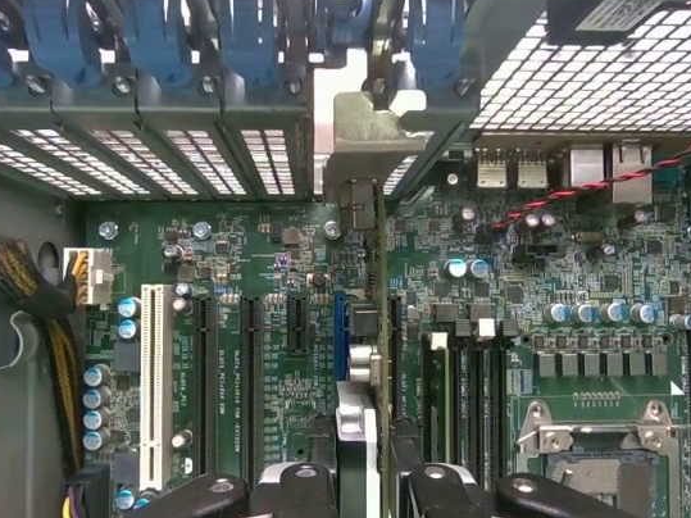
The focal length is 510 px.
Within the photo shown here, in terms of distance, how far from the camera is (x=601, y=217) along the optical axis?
0.780 feet

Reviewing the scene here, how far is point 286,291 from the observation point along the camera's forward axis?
227 mm

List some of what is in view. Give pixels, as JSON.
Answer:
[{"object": "gpu", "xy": [369, 351]}]

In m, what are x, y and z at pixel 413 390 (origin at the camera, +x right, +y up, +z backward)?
(0.031, -0.059, -0.226)

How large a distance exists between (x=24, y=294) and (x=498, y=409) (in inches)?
7.59

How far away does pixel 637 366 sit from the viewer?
0.750 feet

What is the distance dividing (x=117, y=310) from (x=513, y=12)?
192mm

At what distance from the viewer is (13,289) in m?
0.155

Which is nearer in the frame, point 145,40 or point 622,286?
point 145,40

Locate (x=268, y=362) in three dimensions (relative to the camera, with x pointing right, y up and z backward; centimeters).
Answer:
(-3.4, -4.6, -22.3)

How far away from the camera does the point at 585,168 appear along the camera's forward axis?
211mm

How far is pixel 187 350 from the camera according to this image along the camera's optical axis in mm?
221

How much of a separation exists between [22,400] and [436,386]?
0.163 meters

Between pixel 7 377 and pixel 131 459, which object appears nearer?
pixel 7 377

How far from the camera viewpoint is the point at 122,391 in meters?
0.218

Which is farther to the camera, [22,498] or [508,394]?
[508,394]

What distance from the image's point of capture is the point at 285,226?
0.230 m

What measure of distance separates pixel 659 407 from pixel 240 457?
0.193 m
